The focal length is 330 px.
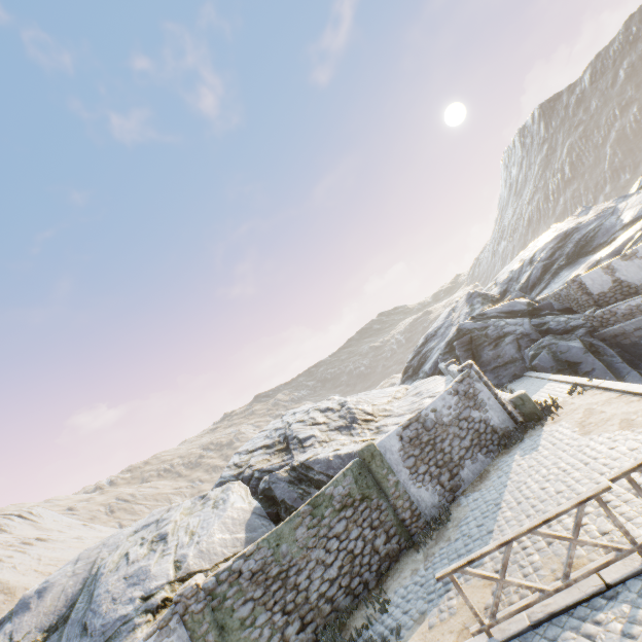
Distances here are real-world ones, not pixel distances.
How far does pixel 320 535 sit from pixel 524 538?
5426mm

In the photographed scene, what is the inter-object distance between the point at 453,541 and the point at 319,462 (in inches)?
223

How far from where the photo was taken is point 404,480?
11118 millimetres

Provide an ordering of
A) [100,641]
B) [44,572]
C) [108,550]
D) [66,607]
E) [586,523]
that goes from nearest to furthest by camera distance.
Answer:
[586,523] < [100,641] < [66,607] < [108,550] < [44,572]

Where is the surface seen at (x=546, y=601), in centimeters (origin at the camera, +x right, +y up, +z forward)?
(395, -491, 571)

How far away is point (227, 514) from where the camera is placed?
40.3 feet

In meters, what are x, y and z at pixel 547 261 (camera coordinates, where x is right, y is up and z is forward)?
(19.68, 5.07, 28.48)

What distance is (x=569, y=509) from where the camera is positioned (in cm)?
565

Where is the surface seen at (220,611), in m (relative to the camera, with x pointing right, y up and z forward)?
(-2.61, -7.59, 8.55)

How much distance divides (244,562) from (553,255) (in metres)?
32.2

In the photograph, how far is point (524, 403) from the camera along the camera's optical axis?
1295cm

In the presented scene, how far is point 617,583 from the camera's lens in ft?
17.3

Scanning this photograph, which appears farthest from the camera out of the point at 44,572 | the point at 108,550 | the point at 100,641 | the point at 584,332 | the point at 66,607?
the point at 44,572

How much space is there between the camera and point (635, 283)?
16761 millimetres

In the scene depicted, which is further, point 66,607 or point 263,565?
point 66,607

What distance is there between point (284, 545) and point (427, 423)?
6.33 meters

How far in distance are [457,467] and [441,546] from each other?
3.12 m

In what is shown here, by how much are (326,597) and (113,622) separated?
5936mm

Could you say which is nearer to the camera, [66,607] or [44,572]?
[66,607]

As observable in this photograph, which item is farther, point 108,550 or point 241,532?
point 108,550

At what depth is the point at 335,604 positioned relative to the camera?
30.2ft

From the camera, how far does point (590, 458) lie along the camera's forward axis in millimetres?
8665

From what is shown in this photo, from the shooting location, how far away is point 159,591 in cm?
944
